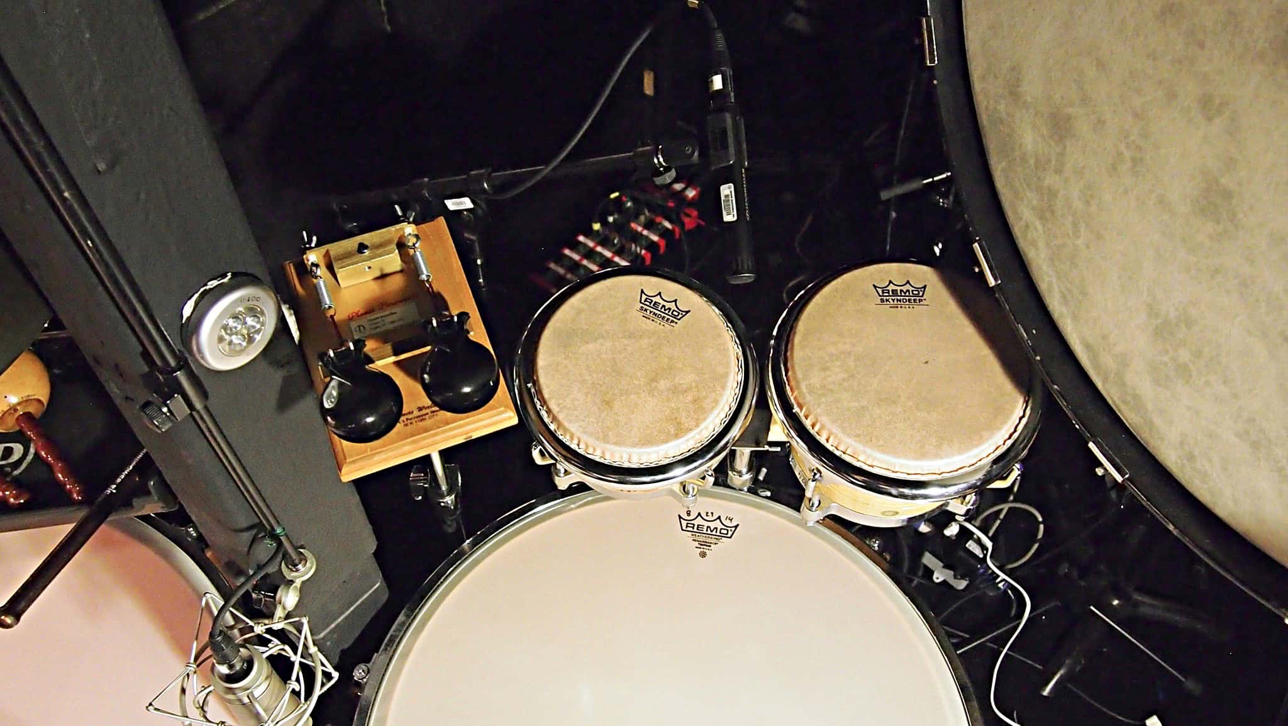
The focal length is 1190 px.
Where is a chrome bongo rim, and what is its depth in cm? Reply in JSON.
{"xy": [858, 472], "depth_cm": 90.7}
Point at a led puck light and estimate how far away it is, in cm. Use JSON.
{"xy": [229, 321], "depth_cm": 83.2}
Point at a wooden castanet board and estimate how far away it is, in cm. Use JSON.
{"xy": [404, 362], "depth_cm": 108.2}
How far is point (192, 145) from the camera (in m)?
0.813
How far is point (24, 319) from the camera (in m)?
0.805
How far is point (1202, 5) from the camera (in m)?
0.667
